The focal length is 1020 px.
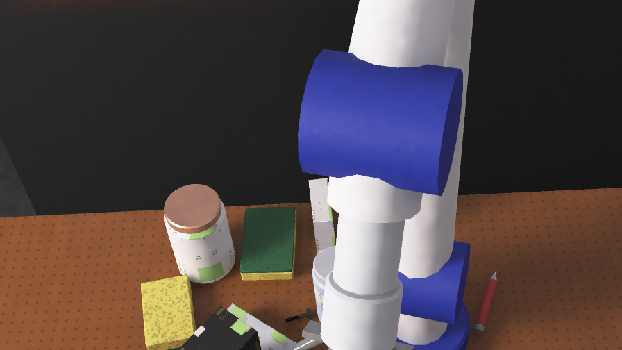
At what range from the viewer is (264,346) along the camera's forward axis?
52.20 inches

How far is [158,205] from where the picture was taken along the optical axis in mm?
1967

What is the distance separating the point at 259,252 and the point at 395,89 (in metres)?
0.708

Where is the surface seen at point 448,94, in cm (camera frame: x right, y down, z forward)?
(10.2, -6.0, 75.8)

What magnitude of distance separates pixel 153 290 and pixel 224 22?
17.98 inches

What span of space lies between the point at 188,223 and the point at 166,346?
0.168 metres

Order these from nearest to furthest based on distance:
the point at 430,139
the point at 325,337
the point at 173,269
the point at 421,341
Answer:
the point at 430,139, the point at 325,337, the point at 421,341, the point at 173,269

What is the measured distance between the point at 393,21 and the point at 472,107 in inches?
38.90

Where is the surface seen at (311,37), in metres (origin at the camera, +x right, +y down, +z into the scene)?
(0.001, -0.221, 1.636)

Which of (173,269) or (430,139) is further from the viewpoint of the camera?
(173,269)

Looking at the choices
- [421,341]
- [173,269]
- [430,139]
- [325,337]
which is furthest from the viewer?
[173,269]

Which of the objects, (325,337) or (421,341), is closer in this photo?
(325,337)

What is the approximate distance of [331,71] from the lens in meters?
0.783

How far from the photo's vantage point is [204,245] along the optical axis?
136.9 cm

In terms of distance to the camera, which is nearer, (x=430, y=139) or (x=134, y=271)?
(x=430, y=139)

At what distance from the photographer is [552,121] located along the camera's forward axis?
5.864ft

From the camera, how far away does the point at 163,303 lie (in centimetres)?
139.2

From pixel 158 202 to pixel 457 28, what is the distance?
42.59 inches

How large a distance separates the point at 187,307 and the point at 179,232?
0.108 metres

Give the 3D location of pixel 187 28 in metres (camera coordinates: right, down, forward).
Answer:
(-0.197, -0.232, 1.622)

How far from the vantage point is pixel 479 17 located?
1.603 meters

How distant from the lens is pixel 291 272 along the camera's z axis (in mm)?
1421

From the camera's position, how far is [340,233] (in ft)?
2.759
